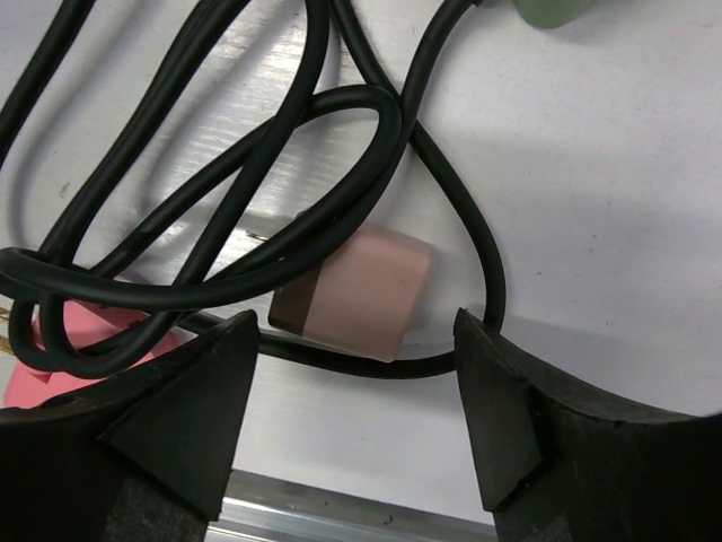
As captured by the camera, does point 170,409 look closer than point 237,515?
Yes

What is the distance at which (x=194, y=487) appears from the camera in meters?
0.098

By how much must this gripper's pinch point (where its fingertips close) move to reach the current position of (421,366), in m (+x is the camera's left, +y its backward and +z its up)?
(-0.024, -0.012, -0.017)

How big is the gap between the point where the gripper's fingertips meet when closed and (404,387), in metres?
0.043

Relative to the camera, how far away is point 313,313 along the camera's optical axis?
14.6 centimetres

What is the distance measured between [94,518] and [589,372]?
0.522 feet

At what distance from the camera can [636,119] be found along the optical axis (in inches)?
5.63

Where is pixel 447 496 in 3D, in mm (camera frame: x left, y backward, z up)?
(-33, -186, -96)

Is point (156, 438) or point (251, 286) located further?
point (251, 286)

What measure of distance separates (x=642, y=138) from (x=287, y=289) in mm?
126

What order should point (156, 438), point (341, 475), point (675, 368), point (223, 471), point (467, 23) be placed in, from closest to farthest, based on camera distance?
point (156, 438), point (223, 471), point (467, 23), point (675, 368), point (341, 475)

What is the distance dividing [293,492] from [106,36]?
0.194 m

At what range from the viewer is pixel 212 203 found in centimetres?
16.4

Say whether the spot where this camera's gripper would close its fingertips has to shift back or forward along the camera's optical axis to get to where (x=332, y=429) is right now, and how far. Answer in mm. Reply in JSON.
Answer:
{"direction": "forward", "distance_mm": 34}

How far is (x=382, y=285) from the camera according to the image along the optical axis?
142 mm

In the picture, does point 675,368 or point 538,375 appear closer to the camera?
point 538,375

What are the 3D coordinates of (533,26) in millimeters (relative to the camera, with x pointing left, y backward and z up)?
(-52, -140, 77)

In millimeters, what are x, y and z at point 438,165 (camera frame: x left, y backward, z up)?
(-23, -147, 34)

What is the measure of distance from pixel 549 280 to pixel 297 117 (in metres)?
0.103

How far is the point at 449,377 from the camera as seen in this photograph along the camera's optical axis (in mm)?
172

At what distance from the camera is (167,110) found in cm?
14.7

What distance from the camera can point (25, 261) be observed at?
0.123 m

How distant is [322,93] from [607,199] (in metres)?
0.102

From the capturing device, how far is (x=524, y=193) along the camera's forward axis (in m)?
0.152

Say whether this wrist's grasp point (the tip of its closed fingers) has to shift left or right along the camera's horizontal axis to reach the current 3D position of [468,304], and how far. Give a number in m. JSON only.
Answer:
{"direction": "right", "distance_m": 0.042}

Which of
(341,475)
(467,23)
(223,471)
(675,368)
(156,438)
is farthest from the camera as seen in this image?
(341,475)
